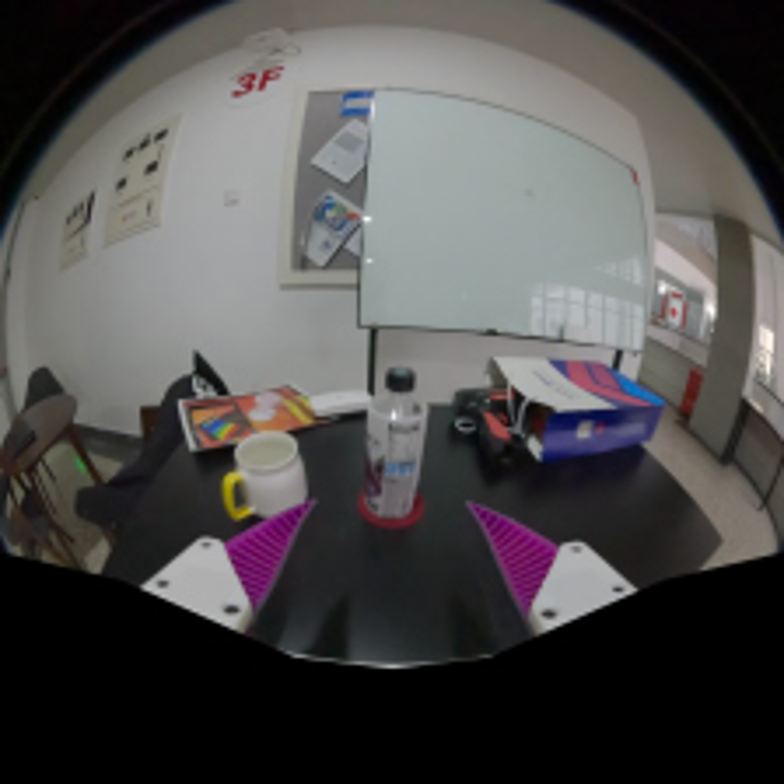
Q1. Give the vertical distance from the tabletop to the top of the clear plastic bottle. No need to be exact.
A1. 0.19 metres

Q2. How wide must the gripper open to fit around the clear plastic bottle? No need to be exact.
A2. 0.06 metres

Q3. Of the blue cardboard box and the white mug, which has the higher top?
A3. the blue cardboard box

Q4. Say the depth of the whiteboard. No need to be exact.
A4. 0.81 metres

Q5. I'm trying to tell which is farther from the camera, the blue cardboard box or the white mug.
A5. the blue cardboard box

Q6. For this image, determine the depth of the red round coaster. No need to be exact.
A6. 0.37 metres

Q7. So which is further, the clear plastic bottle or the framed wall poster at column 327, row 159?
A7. the framed wall poster

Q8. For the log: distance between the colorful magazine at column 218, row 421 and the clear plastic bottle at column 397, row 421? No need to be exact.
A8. 0.42 metres

